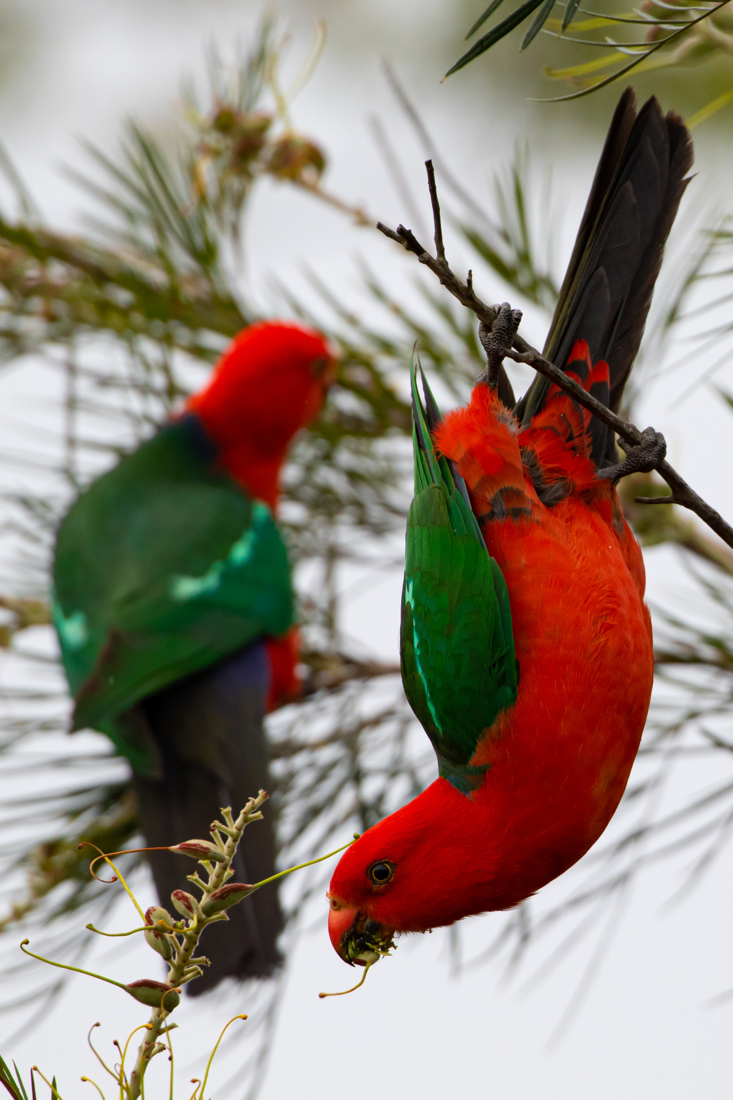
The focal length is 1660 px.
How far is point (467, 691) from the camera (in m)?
0.745
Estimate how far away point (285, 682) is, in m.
1.089
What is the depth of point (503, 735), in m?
0.736
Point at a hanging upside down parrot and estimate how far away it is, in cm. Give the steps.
Position in the image: (527, 590)
Endpoints: (447, 920), (632, 95)
Size in the image = √((632 − 447)² + (920 − 95)²) = 845 px
Physical size ≈ 38.0 cm
Depth = focal length × physical size ÷ size in the image = 1660 × 38.0 ÷ 845 = 74.7 cm
